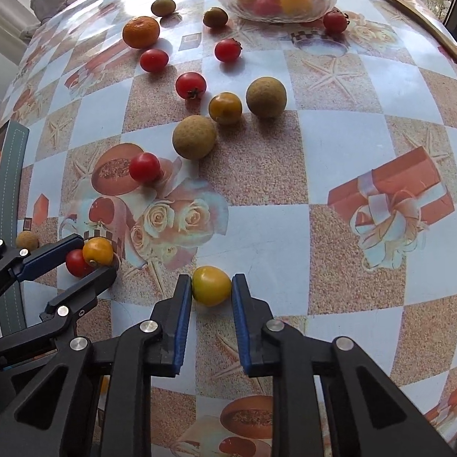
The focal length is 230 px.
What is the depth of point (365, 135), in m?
0.12
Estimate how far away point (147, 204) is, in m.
0.15
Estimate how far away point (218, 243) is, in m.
0.14
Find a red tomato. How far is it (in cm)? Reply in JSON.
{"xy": [154, 60], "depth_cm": 15.0}
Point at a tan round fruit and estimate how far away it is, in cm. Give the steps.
Position in the image: (193, 138)
Edge pixels: (172, 137), (216, 137)
Span in the image = 216 - 172 = 44 px
Actual span ≈ 2.5 cm
Distance from the camera = focal length × actual span / span in the image = 230 × 2.5 / 44 = 13.1 cm
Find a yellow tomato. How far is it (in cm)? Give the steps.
Position in the image: (212, 287)
Edge pixels: (211, 266), (211, 306)
Span in the image = 306 - 266 = 40 px
Actual span ≈ 2.1 cm
Distance from the camera = focal length × actual span / span in the image = 230 × 2.1 / 40 = 12.1 cm
